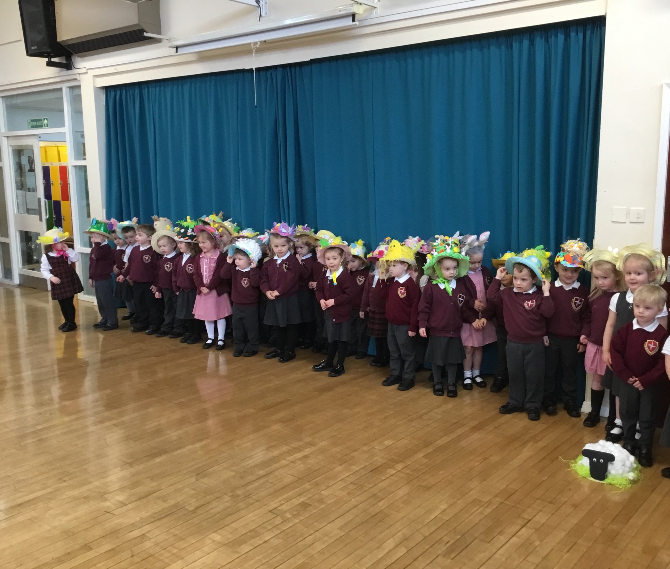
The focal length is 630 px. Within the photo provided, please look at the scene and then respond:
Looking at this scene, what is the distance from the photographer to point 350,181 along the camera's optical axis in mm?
5828

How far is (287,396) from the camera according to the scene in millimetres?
4773

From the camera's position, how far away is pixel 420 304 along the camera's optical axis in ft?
15.7

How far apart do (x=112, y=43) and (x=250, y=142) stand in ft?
7.80

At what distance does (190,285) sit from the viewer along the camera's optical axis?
623 cm

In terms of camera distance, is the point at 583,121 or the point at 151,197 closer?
the point at 583,121

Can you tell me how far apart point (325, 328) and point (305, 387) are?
0.72 meters

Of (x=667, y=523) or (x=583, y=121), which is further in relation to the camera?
(x=583, y=121)

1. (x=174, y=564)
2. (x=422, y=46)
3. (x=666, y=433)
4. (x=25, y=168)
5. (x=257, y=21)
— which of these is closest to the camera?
(x=174, y=564)

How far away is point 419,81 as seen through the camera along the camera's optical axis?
5.25 m

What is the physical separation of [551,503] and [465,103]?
10.4ft

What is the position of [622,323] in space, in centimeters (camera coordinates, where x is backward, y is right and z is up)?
(-385, 175, -24)

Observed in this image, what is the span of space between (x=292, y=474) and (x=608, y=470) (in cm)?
171

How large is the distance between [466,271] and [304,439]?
1.75 meters

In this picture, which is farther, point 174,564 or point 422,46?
point 422,46

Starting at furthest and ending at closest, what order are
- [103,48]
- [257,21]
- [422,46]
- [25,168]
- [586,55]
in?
[25,168] → [103,48] → [257,21] → [422,46] → [586,55]

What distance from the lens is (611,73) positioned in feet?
13.5

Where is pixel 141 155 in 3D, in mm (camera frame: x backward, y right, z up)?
(-7609, -2328, 1556)

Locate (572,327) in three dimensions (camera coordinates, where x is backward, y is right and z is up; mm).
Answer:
(-4266, 1603, -290)

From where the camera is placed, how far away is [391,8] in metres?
5.19

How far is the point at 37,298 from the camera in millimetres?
8664

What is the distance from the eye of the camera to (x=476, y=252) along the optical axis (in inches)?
192

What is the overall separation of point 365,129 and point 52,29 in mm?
4707
